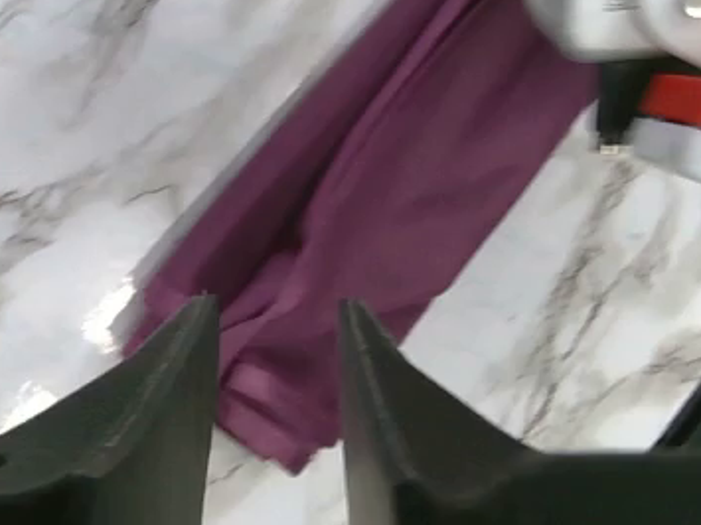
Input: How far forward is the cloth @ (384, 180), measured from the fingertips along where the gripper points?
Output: ~9.0cm
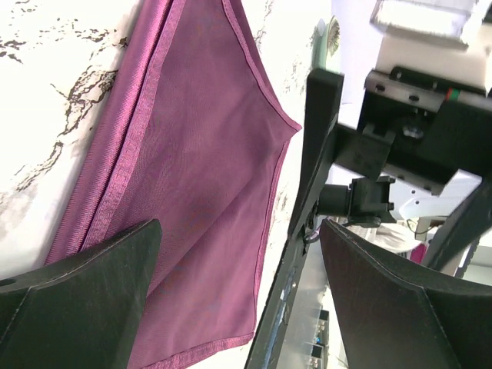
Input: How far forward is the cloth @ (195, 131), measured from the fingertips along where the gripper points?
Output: ~6.3cm
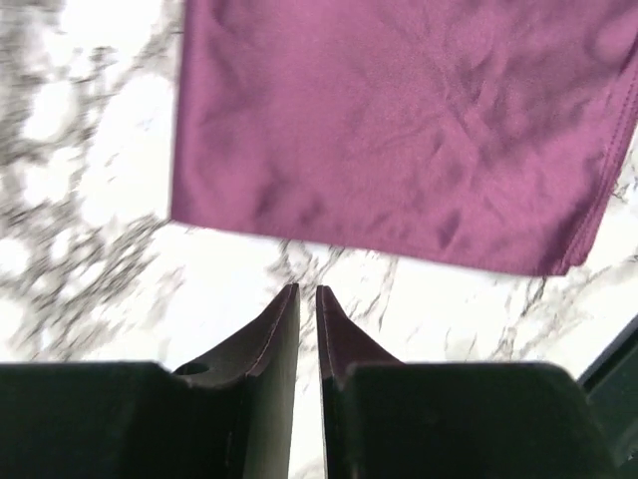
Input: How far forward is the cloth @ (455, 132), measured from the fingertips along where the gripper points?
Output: ~10.3cm
